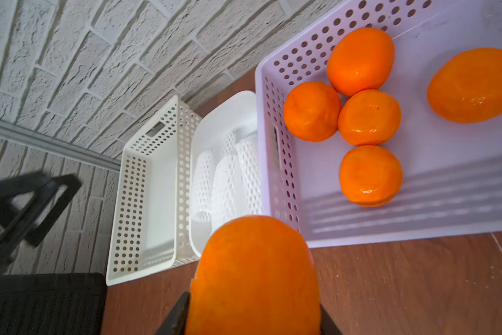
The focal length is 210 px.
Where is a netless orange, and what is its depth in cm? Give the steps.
Location: (253, 273)
Endpoints: (190, 295), (319, 295)
Apparent size = 319 - 190 = 129 px
Physical size: about 4.2 cm
Distance from the camera = focal length * physical size / apparent size = 210 * 4.2 / 129 = 6.8 cm
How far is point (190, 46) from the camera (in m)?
0.45
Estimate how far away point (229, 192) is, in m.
0.32
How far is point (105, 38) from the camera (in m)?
0.43
